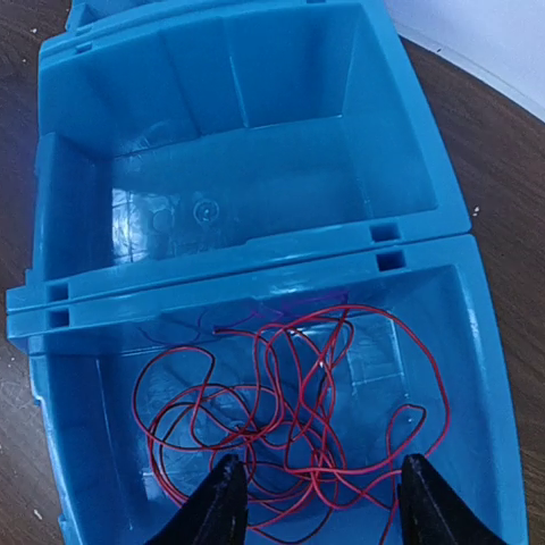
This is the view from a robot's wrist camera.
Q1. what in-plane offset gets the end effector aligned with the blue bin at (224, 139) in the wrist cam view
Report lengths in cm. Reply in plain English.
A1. The horizontal and vertical correction to target the blue bin at (224, 139) is 7.2 centimeters left and 6.8 centimeters up.

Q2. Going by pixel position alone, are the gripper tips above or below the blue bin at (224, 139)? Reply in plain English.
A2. The gripper tips appear below the blue bin at (224, 139) in the photo.

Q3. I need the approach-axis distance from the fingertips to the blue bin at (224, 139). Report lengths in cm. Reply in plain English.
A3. The forward distance from the fingertips along the approach axis to the blue bin at (224, 139) is 22.8 centimeters.

